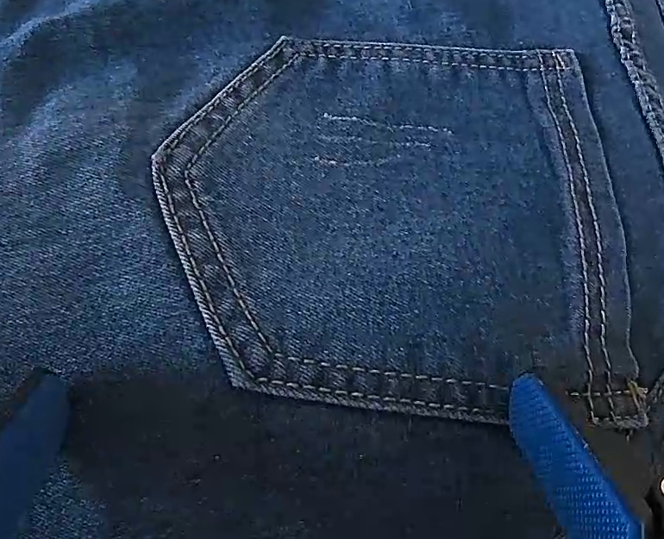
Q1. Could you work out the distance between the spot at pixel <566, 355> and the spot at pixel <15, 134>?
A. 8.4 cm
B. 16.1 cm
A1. B

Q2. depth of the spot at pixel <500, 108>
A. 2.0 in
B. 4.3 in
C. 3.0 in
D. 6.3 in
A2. D

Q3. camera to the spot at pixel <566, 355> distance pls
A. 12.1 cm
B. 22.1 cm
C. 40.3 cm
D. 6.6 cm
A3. A

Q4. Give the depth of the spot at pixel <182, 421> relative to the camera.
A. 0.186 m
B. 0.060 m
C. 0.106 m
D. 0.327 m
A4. C

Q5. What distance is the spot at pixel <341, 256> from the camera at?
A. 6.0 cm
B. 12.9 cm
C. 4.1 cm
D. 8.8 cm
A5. B

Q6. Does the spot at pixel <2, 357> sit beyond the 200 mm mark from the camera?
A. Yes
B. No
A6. B

